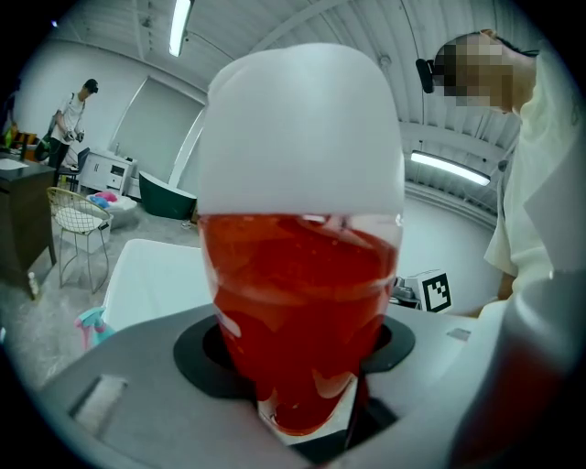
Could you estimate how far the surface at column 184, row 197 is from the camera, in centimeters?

Approximately 213.9 cm

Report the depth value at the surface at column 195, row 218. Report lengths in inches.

Approximately 95.6 in

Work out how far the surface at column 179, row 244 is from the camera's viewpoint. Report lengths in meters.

Approximately 1.641 m

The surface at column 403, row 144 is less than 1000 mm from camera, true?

No

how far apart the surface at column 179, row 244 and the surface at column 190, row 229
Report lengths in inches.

Approximately 25.9 in

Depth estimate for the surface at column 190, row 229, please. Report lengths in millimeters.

Approximately 2197 mm

